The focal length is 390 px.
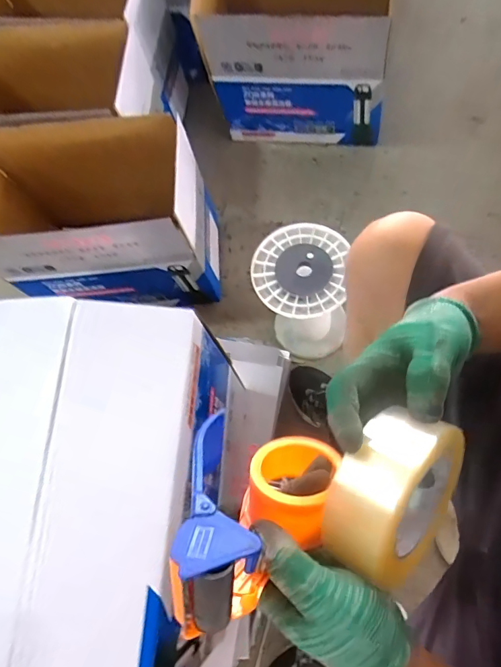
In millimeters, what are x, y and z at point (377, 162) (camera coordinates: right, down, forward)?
(344, -422, 1099)

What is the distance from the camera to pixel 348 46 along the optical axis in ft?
3.084

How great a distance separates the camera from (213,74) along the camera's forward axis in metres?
1.067

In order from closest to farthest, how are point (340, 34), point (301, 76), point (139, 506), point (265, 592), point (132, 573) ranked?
point (265, 592) → point (132, 573) → point (139, 506) → point (340, 34) → point (301, 76)

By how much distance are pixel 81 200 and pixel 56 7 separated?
0.490 meters

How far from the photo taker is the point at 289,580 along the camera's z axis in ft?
0.682

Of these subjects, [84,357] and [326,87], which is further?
[326,87]

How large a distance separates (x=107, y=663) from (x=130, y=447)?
0.715ft

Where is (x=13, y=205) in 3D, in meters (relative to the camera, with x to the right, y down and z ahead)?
(-0.485, -0.240, 1.040)

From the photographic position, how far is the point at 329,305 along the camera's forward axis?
72.5 cm

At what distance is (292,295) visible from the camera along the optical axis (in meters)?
0.745

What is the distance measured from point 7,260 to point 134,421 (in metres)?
0.547

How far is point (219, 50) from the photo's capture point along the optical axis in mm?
1010

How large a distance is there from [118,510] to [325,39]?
96.7 cm

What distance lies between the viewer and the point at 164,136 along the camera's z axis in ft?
3.026

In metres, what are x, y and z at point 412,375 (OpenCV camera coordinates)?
(0.109, 0.030, 0.246)

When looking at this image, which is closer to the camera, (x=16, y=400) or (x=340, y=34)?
(x=16, y=400)

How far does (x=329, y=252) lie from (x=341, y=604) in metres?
0.654

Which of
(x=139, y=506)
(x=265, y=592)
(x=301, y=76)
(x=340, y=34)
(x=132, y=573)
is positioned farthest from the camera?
(x=301, y=76)

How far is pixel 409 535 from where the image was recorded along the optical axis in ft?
0.846

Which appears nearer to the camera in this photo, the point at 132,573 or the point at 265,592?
the point at 265,592

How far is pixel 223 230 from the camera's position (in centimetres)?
110.8

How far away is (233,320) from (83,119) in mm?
448
